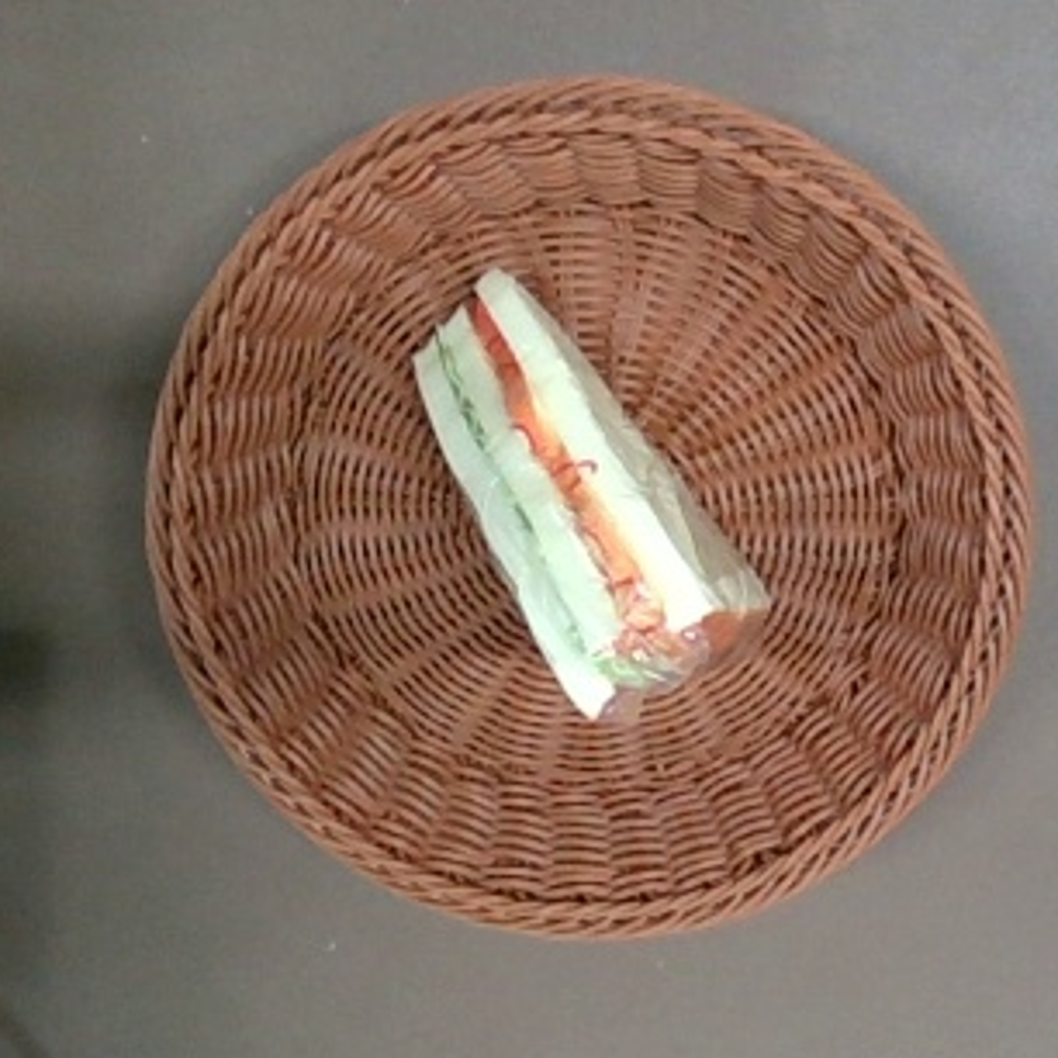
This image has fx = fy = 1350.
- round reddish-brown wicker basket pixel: (x=841, y=717)
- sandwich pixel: (x=589, y=496)
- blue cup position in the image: Not in this picture
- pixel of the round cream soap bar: Not in the image
